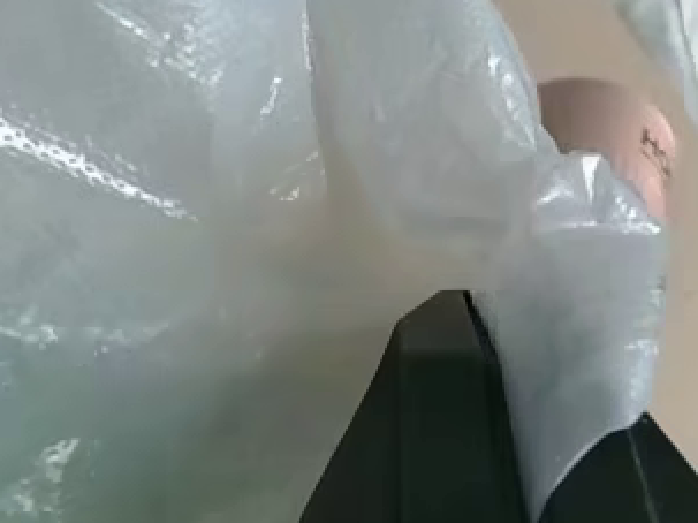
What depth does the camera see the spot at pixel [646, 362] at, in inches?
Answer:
2.8 in
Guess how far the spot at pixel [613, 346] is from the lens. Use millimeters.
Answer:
71 mm
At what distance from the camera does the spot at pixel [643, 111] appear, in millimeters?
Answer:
393 mm
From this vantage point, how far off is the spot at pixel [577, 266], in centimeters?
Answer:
7.8 cm
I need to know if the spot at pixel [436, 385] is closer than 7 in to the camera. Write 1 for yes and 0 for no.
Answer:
1
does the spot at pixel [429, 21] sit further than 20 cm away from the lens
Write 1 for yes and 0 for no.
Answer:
0
